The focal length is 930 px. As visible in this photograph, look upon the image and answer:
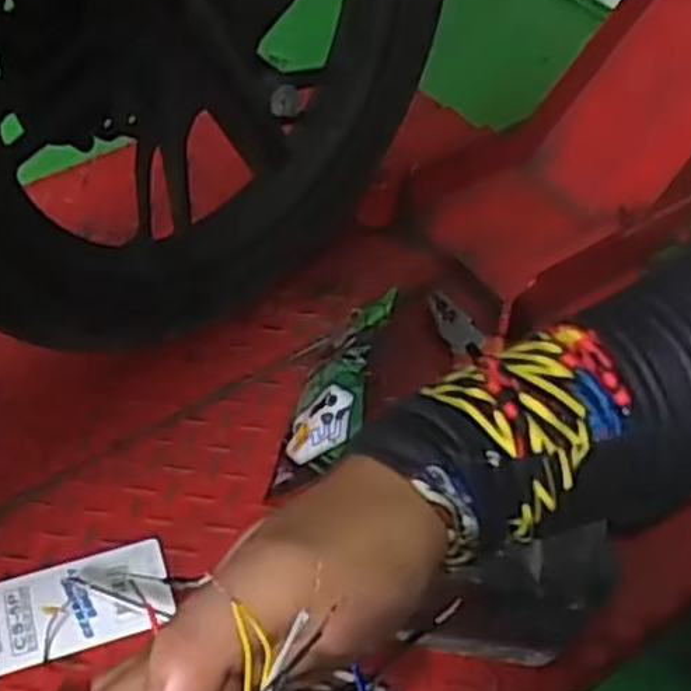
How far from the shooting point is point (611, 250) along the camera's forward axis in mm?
844

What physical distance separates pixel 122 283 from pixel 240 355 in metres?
0.121

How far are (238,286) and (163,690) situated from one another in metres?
0.569

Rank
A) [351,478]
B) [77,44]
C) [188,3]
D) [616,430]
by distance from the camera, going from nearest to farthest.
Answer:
[351,478] → [616,430] → [188,3] → [77,44]

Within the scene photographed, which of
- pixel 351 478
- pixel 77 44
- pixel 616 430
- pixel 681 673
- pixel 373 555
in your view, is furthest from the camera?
pixel 681 673

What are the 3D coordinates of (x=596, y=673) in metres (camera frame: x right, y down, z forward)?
(0.174, 0.228, 0.638)

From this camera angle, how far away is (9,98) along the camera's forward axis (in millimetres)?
677

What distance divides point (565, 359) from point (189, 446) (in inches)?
18.57

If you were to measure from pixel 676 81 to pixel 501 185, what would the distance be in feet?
0.625

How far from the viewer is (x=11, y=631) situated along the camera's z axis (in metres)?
0.639

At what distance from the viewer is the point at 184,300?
0.765m

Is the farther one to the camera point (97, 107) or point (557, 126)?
point (557, 126)

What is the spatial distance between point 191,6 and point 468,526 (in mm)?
386

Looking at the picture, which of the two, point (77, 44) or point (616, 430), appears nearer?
point (616, 430)

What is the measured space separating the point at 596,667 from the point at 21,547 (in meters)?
0.424

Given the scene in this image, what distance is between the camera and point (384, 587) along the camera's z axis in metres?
0.264

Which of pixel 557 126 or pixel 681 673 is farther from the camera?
pixel 557 126

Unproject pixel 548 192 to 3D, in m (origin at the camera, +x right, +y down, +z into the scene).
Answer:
(0.198, -0.148, 0.929)

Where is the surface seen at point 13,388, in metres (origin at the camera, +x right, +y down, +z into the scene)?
(-0.282, 0.038, 0.788)

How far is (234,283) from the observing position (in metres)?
0.791

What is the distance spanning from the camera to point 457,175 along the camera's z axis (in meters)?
0.904

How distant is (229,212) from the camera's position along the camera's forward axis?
0.783 m

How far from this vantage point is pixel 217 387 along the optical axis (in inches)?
30.44
